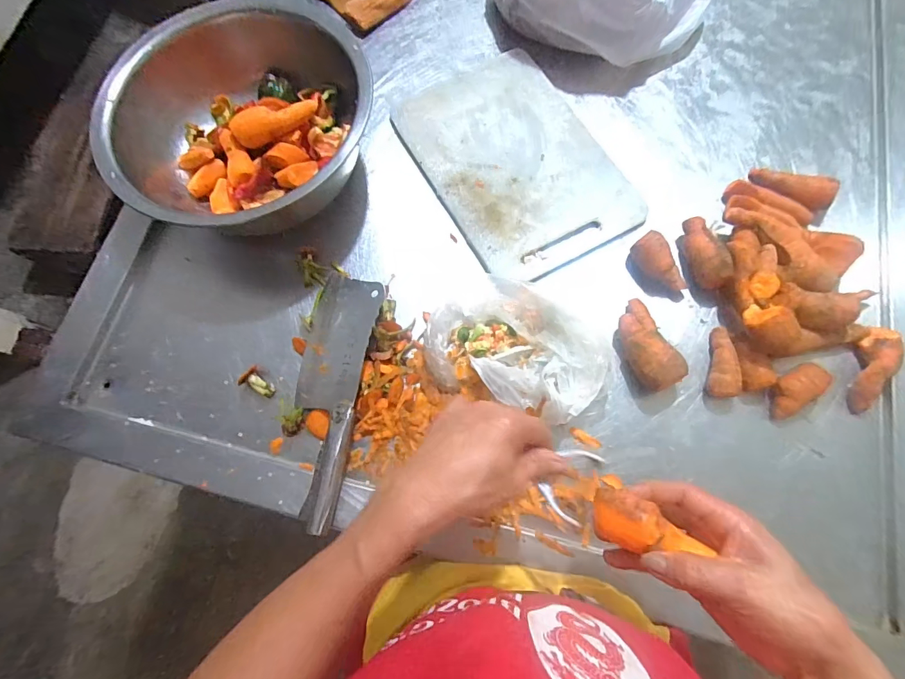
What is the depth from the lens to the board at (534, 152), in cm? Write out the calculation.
Edge pixels: (456, 72), (578, 258)
Real span across the view ~ 31.9 cm
Span in pixels = sqrt((578 - 456)**2 + (258 - 72)**2) = 222 px
Focal length ~ 430 px
Distance from the camera = focal length * real span / span in pixels = 430 * 31.9 / 222 = 61.8 cm
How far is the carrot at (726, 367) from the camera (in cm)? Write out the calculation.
Edge pixels: (723, 326), (723, 399)
Real span across the view ~ 8.8 cm
Span in pixels = 399 - 326 = 73 px
Distance from the camera = focal length * real span / span in pixels = 430 * 8.8 / 73 = 51.8 cm
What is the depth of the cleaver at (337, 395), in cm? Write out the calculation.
Edge pixels: (365, 280), (307, 531)
Real span across the view ~ 30.8 cm
Span in pixels = sqrt((365 - 307)**2 + (531 - 280)**2) = 258 px
Distance from the camera = focal length * real span / span in pixels = 430 * 30.8 / 258 = 51.3 cm
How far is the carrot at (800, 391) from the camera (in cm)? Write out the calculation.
Edge pixels: (770, 416), (829, 373)
Real span across the view ~ 8.7 cm
Span in pixels = sqrt((829 - 770)**2 + (416 - 373)**2) = 73 px
Distance from the camera = focal length * real span / span in pixels = 430 * 8.7 / 73 = 51.2 cm
